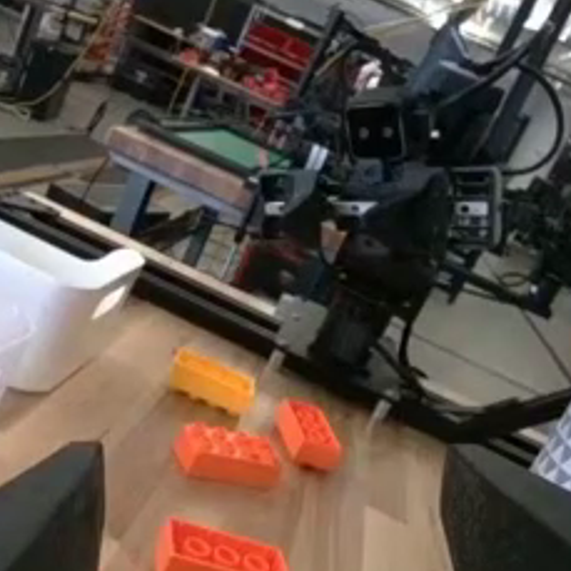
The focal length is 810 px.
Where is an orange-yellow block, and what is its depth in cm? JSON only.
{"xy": [228, 457], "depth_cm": 49.9}
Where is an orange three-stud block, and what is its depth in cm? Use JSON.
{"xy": [223, 569], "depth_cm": 38.6}
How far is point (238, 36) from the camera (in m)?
4.51
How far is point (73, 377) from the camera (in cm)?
55.8
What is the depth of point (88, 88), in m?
4.63
